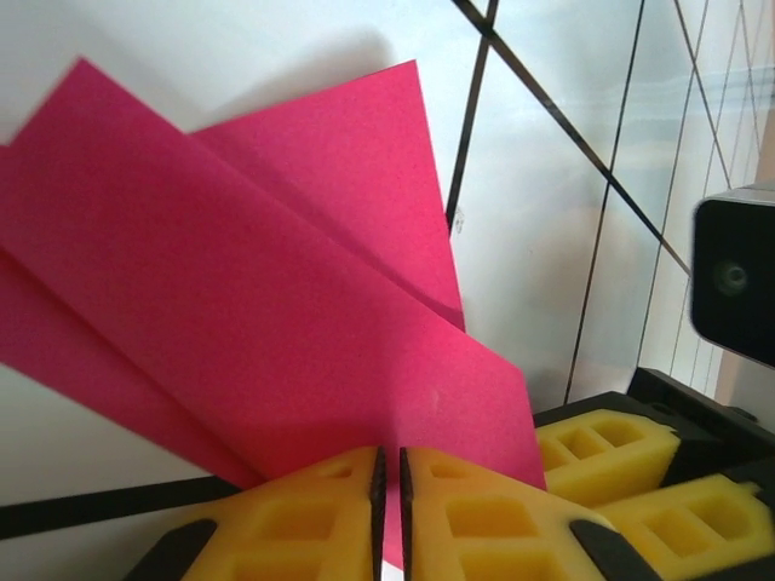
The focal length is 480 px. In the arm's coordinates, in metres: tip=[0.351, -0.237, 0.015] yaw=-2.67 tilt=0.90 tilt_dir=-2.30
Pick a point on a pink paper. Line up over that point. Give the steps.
Pink paper: pixel (343, 151)
Going straight down, the gripper lands at: (392, 467)
Gap right in the picture: about -0.007 m
Gap up in the picture: about 0.060 m
Picture right, in the arm's axes = (cos(yaw), sin(yaw)) = (cos(-2.67), sin(-2.67)) = (-0.891, -0.454)
Picture up, in the arm's axes = (-sin(yaw), cos(yaw)) = (0.454, -0.891)
Move = gap right * picture right + gap up * picture up = -0.007 * (-0.891, -0.454) + 0.060 * (0.454, -0.891) = (0.033, -0.050) m
New position = tip + move = (0.351, -0.237) + (0.033, -0.050) = (0.384, -0.287) m
Length of the move = sqrt(0.033^2 + (-0.050)^2) = 0.060 m
Already lined up (within 0.02 m)? 0.060 >= 0.02, so no
